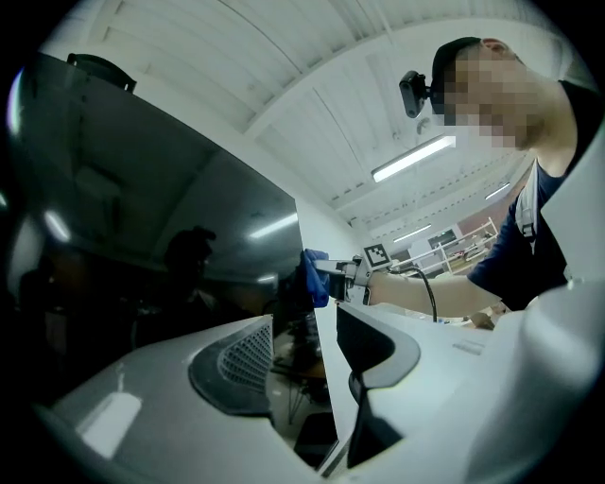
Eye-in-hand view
### Which is the far one, the spot at [285, 144] or the spot at [396, 297]?
The spot at [285, 144]

### Is the spot at [386, 159] more remote from the camera than the spot at [378, 196]?
Nope

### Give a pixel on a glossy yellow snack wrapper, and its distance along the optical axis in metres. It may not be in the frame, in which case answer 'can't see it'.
can't see it

### Range to the distant cloth? It may not be in the frame, in which case answer 'can't see it'.
Approximately 0.31 m

